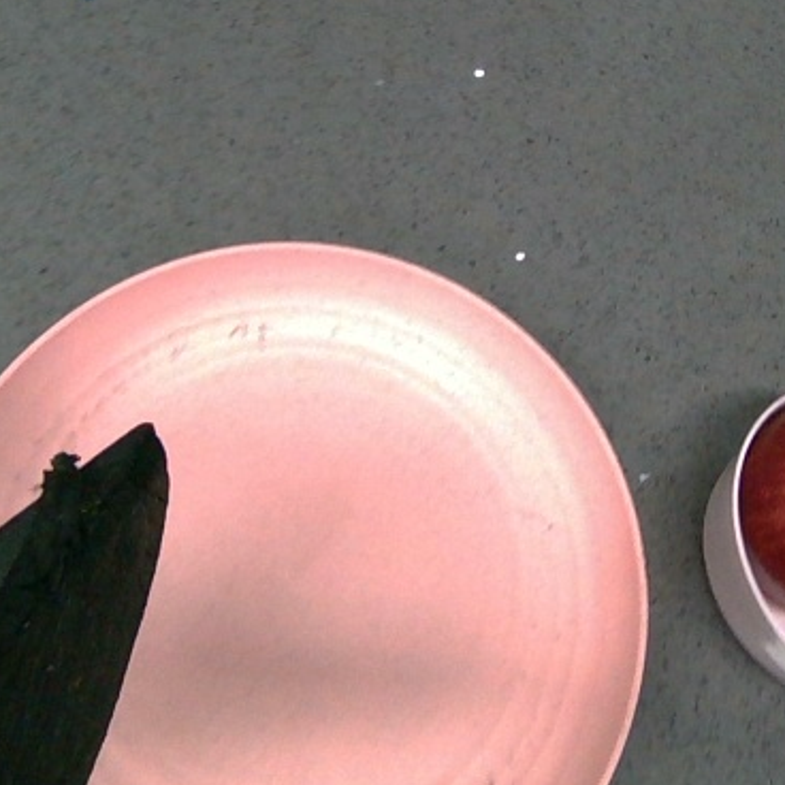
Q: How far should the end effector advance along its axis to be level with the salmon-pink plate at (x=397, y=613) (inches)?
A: The salmon-pink plate at (x=397, y=613): 4.4 inches.
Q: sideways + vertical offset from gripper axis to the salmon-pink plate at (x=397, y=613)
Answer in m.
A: Move 0.023 metres left and 0.159 metres down.
